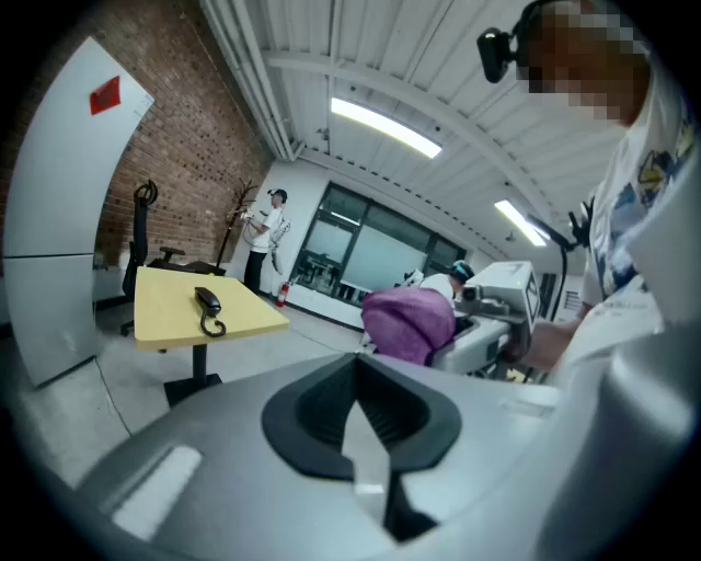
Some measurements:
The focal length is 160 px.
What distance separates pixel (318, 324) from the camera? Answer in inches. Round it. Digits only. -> 110
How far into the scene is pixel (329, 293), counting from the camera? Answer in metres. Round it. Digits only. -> 3.21
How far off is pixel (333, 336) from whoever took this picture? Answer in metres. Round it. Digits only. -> 2.60
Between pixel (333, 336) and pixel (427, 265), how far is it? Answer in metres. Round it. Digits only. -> 2.42
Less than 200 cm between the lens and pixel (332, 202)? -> no
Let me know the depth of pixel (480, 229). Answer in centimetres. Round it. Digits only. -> 286
